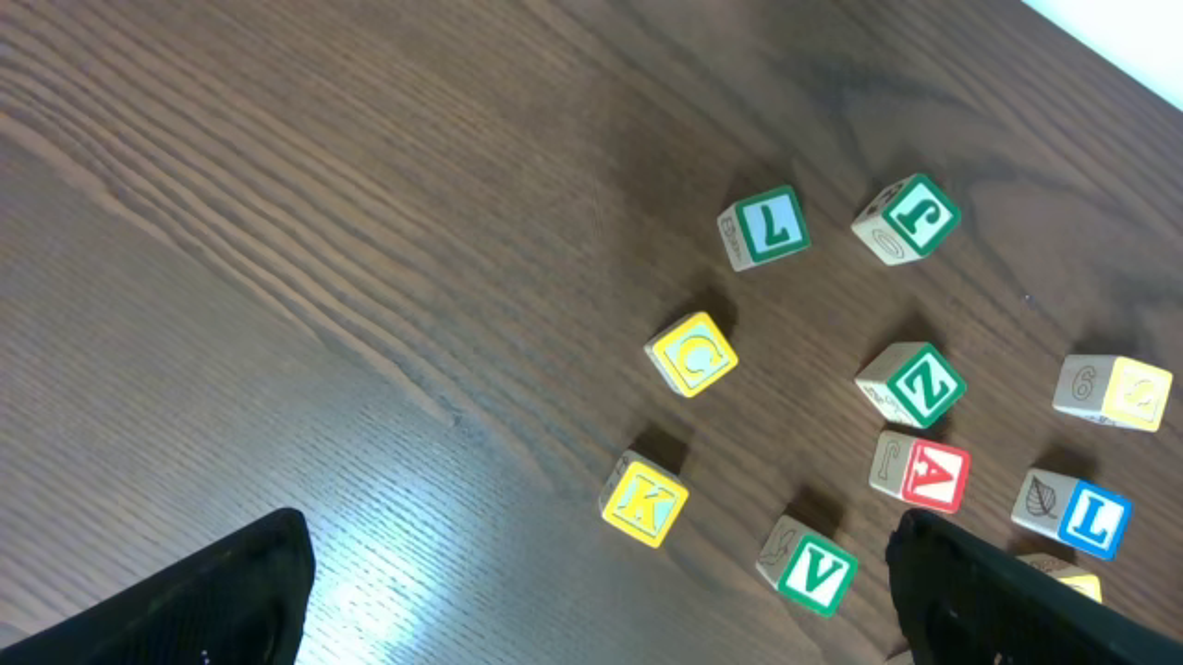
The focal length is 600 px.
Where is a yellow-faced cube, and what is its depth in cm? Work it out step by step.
Position in the image: (692, 353)
Endpoints: (662, 375), (721, 334)
Apparent size = sqrt((721 - 662)^2 + (375 - 334)^2) = 72 px
Real size ≈ 3.3 cm
Depth = focal length * real size / apparent size = 600 * 3.3 / 72 = 27.5 cm
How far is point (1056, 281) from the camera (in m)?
0.32
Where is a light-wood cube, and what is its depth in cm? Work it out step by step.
Position in the image: (910, 381)
Endpoints: (882, 355), (942, 415)
Apparent size = sqrt((942 - 882)^2 + (415 - 355)^2) = 85 px
Real size ≈ 3.9 cm
Depth = focal length * real size / apparent size = 600 * 3.9 / 85 = 27.5 cm
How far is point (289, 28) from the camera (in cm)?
29.9
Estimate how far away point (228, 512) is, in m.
0.29
